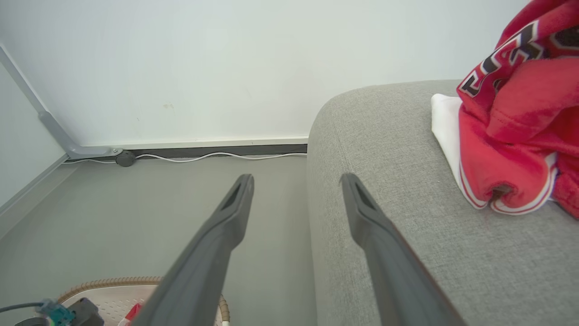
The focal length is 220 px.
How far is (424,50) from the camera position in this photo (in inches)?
22.23

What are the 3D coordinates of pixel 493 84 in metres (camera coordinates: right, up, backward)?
(0.165, 0.063, -0.173)

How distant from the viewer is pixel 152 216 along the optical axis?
612mm

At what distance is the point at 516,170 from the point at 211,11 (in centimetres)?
63.5

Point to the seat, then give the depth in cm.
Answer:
(385,150), 23.1 cm

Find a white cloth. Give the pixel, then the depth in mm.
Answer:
(446, 117), 211 mm

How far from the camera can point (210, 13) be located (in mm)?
530

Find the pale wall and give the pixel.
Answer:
(226, 67)

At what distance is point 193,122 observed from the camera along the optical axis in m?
0.729

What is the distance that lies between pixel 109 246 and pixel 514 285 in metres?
0.737

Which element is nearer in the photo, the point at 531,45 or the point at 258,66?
the point at 531,45

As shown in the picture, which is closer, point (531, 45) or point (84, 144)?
point (531, 45)

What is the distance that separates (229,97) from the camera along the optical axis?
669 mm

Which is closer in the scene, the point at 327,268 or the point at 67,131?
the point at 327,268

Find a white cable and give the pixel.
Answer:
(209, 155)

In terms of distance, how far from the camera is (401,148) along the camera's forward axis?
22.4 centimetres

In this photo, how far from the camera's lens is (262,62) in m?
0.601

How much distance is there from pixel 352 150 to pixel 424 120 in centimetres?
8.7

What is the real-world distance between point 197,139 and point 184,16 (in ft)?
1.221

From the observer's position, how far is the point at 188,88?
0.655m

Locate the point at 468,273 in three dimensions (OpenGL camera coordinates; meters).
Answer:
(0.109, -0.067, -0.130)
